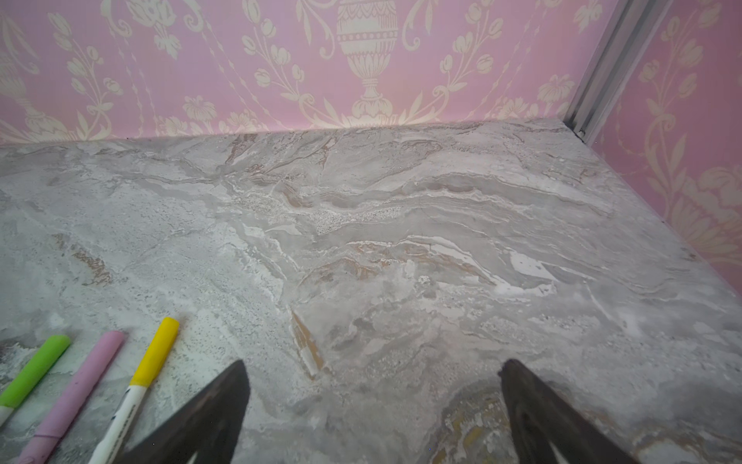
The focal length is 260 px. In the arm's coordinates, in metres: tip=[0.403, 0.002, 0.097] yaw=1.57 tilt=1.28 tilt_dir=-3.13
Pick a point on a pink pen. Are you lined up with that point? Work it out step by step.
Pink pen: pixel (91, 366)
Where the gripper would land if it went straight down: (379, 429)
Offset right in the image ≈ -0.190 m
Offset up in the image ≈ 0.035 m
Image right, in the arm's axes = (cos(yaw), sin(yaw)) = (cos(1.57), sin(1.57)) = (0.001, 1.000)
Image up, in the arm's axes = (-sin(yaw), cos(yaw)) = (-1.000, 0.001)
Move = offset right · image right + offset up · image up = -0.190 · (0.001, 1.000) + 0.035 · (-1.000, 0.001) = (-0.035, -0.190) m
Target = tip + move = (0.403, 0.002) + (-0.035, -0.190) = (0.368, -0.188) m
Distance to move = √((-0.035)² + (-0.190)²) = 0.193 m
Lined up (within 0.02 m)? 0.193 ≥ 0.02, so no
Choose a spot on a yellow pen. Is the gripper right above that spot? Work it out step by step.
Yellow pen: pixel (106, 450)
Where the gripper would land if it went straight down: (379, 429)
Offset right in the image ≈ -0.150 m
Offset up in the image ≈ -0.007 m
Image right, in the arm's axes = (cos(yaw), sin(yaw)) = (cos(1.57), sin(1.57)) = (0.001, 1.000)
Image up, in the arm's axes = (-sin(yaw), cos(yaw)) = (-1.000, 0.001)
Move = offset right · image right + offset up · image up = -0.150 · (0.001, 1.000) + (-0.007) · (-1.000, 0.001) = (0.007, -0.150) m
Target = tip + move = (0.403, 0.002) + (0.007, -0.150) = (0.410, -0.148) m
Distance to move = √(0.007² + (-0.150)²) = 0.150 m
Lined up (within 0.02 m)? 0.150 ≥ 0.02, so no
